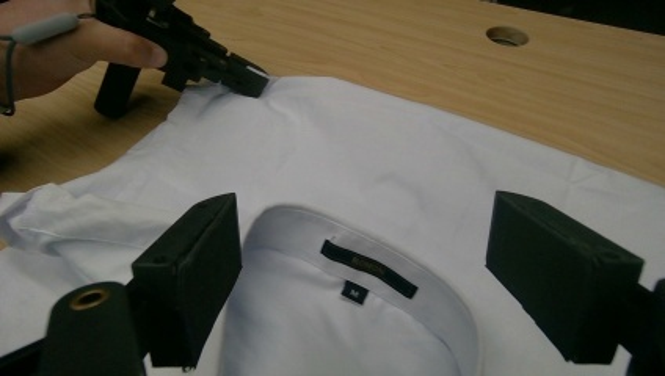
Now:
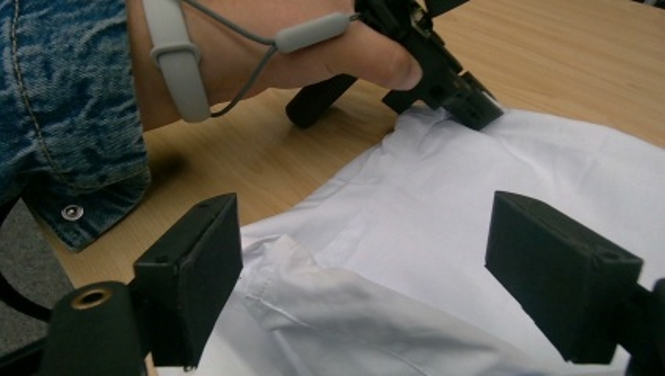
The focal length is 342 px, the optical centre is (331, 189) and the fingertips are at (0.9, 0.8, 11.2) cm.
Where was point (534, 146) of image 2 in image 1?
[288, 100]
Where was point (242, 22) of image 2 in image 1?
out of view
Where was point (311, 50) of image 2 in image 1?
[52, 43]
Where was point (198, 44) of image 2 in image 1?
out of view
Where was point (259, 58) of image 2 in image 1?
[5, 52]
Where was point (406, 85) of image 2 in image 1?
[154, 63]
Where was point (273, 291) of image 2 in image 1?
[34, 219]
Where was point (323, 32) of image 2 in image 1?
[55, 27]
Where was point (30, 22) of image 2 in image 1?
out of view
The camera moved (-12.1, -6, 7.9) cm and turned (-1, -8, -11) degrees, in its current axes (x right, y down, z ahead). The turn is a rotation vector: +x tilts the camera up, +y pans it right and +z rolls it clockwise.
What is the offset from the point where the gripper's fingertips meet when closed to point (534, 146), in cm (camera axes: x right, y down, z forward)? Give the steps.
Match in image 1: (288, 100)
Lens distortion: small
Without the rotation = (288, 100) rotated by (1, 8, 11) degrees = (354, 92)
Shift in x = 354 - 534 = -180 px
Pixels from centre = 354 - 331 = 23 px
Depth = (focal length × move right - pixels from centre × move ahead) / shift = (342 × (-12.1) - 23 × 7.9) / (-180) = (-4138.2 - 181.7) / (-180) = -4319.9 / (-180) = 24.0 cm
Right of the camera ≈ 14.4 cm
Down from the camera ≈ -3.0 cm
From the fingertips = (right, down, depth) - fingertips = (14.4, -3.0, 24.0) - (0.9, 0.8, 11.2) = (13.5, -3.8, 12.8) cm
Would closing now pinch that exact spot? no
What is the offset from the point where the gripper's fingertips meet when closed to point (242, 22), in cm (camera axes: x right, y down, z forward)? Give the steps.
Match in image 1: out of view, so can't triangulate
Depth by eye ≈ 16.1 cm
Right of the camera = (x - centre x) × depth / focal length = (242 - 331) × 16.1 / 342 = -4.2 cm
Down from the camera = (y - centre y) × depth / focal length = (22 - 189) × 16.1 / 342 = -7.9 cm
From the fingertips = (right, down, depth) - fingertips = (-4.2, -7.9, 16.1) - (0.9, 0.8, 11.2) = (-5.1, -8.7, 4.9) cm
Would closing now pinch that exact spot? no
